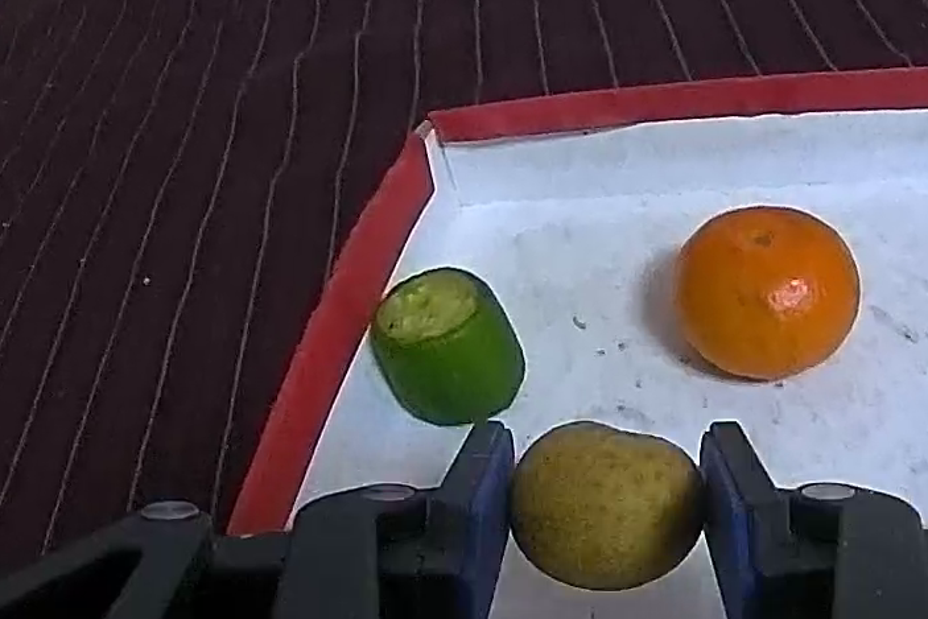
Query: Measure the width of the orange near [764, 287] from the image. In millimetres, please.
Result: 43
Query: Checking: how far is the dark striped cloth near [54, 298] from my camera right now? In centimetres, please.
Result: 30.2
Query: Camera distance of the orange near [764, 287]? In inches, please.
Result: 8.6
